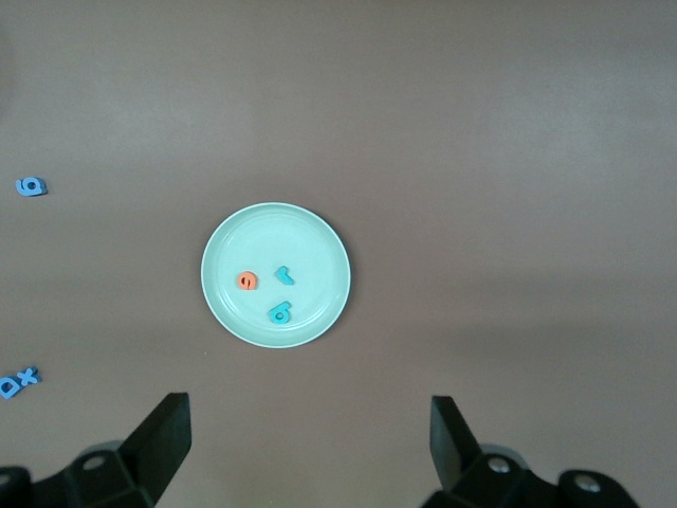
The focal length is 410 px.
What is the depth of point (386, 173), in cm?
54.0
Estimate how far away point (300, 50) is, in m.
0.515
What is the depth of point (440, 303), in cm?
56.8
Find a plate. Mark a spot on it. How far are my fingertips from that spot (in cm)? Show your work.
Where the fingertips would meet: pixel (314, 404), depth ~ 16.4 cm
Plate: pixel (276, 265), depth ~ 56.1 cm
Ahead = object depth - fingertip depth = 56.1 - 16.4 = 39.7 cm
Right of the fingertips ~ -7.7 cm
Down from the fingertips ~ -4.7 cm
Distance = sqrt(ahead**2 + right**2 + down**2) = sqrt(39.7**2 + (-7.7)**2 + (-4.7)**2) = 40.7 cm
